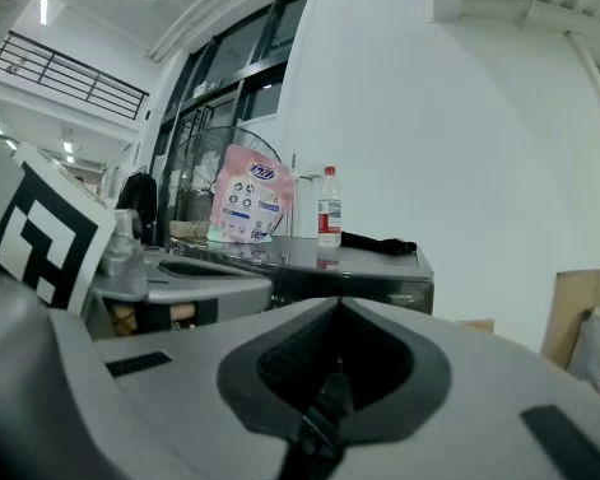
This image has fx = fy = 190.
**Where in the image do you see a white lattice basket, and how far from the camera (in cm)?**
no white lattice basket in view

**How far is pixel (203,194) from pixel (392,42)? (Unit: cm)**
about 233 cm

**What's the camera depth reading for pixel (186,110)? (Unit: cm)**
about 254 cm

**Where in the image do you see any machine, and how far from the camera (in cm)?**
(363,276), 21 cm

